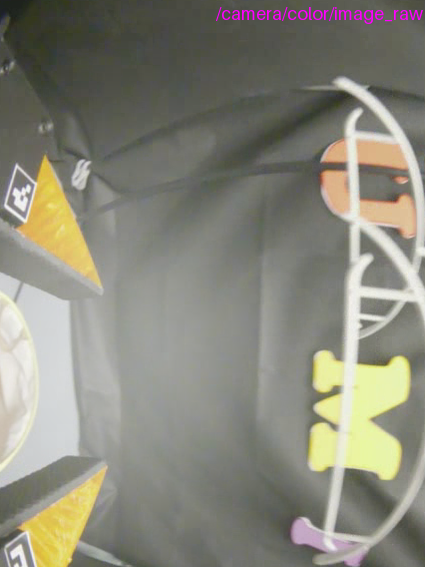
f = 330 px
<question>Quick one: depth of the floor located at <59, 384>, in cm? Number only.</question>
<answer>101.4</answer>
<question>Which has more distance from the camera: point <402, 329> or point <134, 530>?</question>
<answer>point <134, 530></answer>
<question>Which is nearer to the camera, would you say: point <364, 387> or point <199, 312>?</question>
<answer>point <364, 387></answer>
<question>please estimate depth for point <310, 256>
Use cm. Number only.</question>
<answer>73.3</answer>
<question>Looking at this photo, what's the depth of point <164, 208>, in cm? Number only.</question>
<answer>96.9</answer>
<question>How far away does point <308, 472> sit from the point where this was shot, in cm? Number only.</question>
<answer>64.0</answer>
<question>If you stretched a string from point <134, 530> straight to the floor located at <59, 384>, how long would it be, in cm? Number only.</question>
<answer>62.3</answer>
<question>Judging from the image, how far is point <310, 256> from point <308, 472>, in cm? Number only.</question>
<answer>53.9</answer>
